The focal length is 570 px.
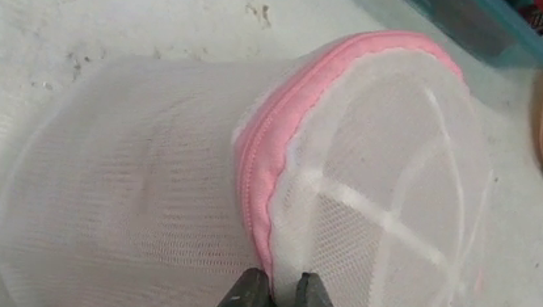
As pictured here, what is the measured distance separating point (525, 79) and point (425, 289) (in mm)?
438

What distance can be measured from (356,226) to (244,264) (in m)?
0.032

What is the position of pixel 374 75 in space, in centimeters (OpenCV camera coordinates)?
(3.0, -2.2, 16.6)

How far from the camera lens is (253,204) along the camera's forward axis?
0.137 meters

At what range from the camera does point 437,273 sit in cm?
17.5

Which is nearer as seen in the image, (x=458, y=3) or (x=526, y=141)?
(x=458, y=3)

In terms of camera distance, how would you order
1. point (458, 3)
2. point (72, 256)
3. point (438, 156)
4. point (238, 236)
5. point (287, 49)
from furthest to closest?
point (458, 3), point (287, 49), point (72, 256), point (438, 156), point (238, 236)

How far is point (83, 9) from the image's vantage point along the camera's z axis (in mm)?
332

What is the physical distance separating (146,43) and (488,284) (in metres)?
0.360

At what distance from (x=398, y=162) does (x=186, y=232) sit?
65 mm

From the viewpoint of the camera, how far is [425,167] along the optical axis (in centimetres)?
17.5

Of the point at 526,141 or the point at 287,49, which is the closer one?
the point at 287,49

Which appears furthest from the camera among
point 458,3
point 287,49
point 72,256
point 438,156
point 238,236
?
point 458,3

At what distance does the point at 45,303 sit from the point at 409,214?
145 mm

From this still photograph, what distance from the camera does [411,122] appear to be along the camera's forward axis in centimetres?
17.3

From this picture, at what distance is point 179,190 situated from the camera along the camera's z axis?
0.169 m

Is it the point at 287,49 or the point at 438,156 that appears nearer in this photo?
the point at 438,156

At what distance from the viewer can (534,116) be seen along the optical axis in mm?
549

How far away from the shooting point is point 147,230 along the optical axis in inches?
6.94

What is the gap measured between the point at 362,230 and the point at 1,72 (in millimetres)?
232

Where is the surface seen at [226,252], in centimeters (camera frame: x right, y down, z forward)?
(-1.2, 2.7, 15.2)

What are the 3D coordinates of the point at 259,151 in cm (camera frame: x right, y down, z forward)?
(-0.3, 0.0, 14.1)

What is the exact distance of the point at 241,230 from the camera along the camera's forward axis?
14.7 centimetres
